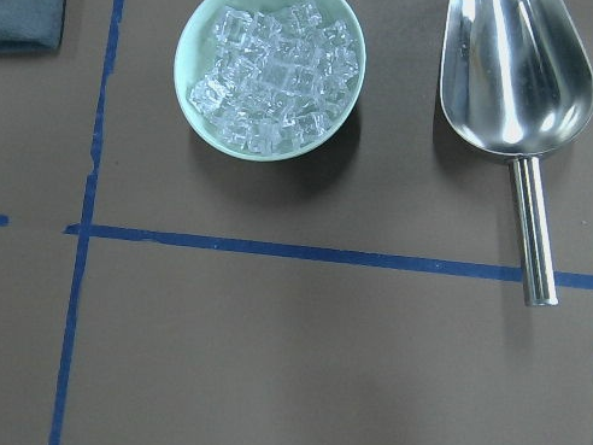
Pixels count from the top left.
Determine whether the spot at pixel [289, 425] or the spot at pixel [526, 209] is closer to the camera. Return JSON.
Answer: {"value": "spot at pixel [526, 209]"}
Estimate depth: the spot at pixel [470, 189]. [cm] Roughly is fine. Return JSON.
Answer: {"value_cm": 40}
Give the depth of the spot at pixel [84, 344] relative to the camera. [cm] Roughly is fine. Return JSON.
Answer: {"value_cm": 45}
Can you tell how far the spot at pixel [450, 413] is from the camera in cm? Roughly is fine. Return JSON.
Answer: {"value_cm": 39}
